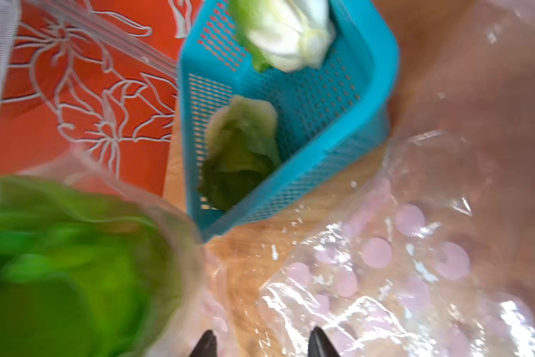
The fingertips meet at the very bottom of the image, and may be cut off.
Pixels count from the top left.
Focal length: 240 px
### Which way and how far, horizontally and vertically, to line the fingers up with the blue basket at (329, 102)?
77 mm to the right, 65 mm up

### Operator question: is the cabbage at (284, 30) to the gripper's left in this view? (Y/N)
N

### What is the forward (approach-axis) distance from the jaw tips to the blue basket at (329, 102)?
approx. 252 mm

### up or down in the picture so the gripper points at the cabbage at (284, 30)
up

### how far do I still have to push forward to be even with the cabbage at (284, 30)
approx. 250 mm

